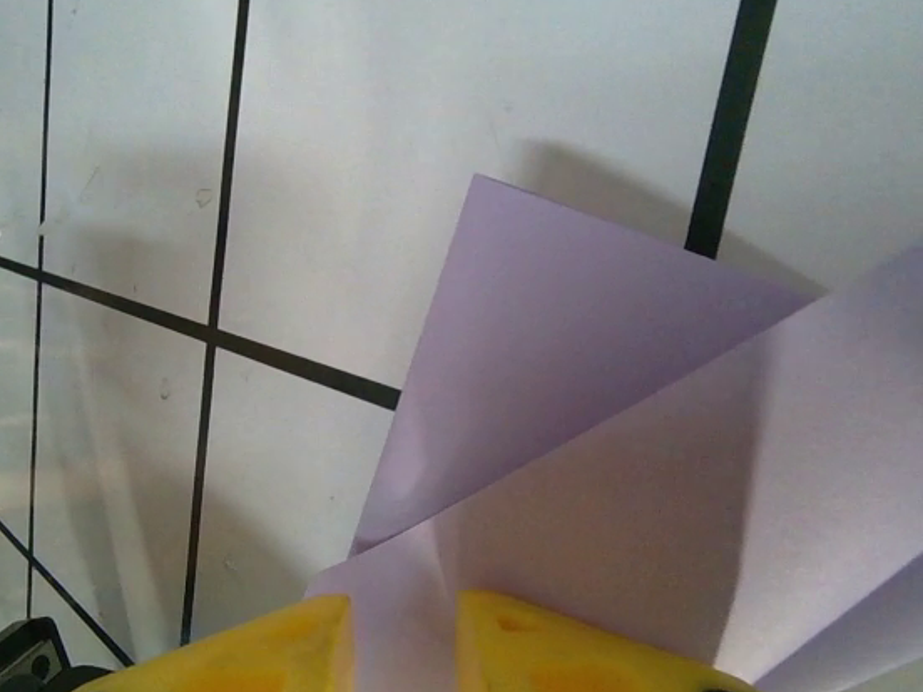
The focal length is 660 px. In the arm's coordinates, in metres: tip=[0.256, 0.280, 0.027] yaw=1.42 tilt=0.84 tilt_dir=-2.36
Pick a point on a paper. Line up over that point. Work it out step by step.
Paper: pixel (564, 316)
Spot straight below the gripper: (446, 608)
Gap right in the picture: about 0.020 m
Gap up in the picture: about 0.042 m
Picture right, in the arm's axes = (cos(yaw), sin(yaw)) = (cos(1.42), sin(1.42)) = (0.150, 0.989)
Picture up, in the arm's axes = (-sin(yaw), cos(yaw)) = (-0.989, 0.150)
Move = gap right * picture right + gap up * picture up = 0.020 * (0.150, 0.989) + 0.042 * (-0.989, 0.150) = (-0.039, 0.026) m
New position = tip + move = (0.256, 0.280) + (-0.039, 0.026) = (0.217, 0.306) m
Length of the move = sqrt((-0.039)^2 + 0.026^2) = 0.047 m
Lined up already (within 0.02 m)? 0.047 >= 0.02, so no
